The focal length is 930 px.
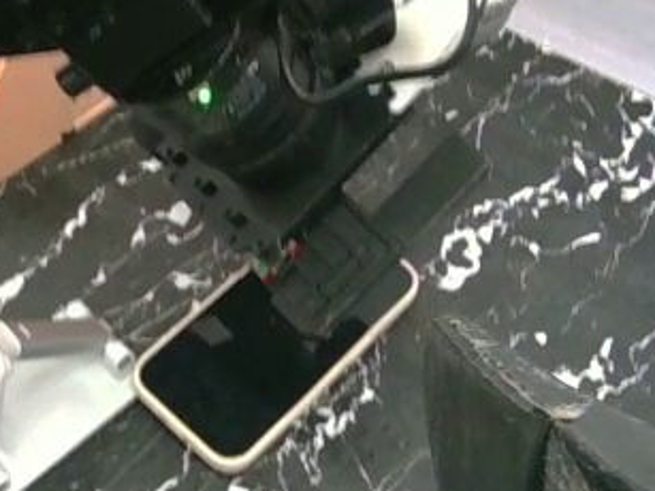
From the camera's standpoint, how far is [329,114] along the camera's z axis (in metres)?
0.348

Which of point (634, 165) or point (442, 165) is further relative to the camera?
point (634, 165)

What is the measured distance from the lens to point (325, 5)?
27.9 cm

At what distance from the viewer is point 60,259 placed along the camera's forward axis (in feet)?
1.686

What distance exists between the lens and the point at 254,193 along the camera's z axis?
37.2cm

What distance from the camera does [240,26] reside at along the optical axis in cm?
27.9

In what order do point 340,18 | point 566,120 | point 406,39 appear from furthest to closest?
point 566,120, point 406,39, point 340,18

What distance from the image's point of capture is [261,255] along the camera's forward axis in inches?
14.72

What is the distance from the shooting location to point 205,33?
10.58 inches

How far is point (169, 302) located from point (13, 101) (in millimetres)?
148

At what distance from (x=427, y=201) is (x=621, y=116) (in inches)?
10.37

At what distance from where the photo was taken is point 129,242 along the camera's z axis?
0.522m

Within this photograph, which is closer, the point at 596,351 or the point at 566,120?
the point at 596,351

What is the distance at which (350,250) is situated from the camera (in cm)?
37.9

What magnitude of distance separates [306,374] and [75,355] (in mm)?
113

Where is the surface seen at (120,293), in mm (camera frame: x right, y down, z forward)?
(-115, 26, 502)

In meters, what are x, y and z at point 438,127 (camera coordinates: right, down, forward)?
(0.067, -0.074, 0.582)

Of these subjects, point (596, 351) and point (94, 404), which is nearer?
point (94, 404)

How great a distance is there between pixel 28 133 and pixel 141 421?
0.638ft

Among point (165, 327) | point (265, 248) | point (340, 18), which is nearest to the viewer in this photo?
point (340, 18)

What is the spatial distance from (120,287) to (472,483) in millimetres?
406

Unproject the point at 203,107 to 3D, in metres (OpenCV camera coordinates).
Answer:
(-0.040, -0.044, 0.291)

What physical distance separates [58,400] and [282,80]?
229mm
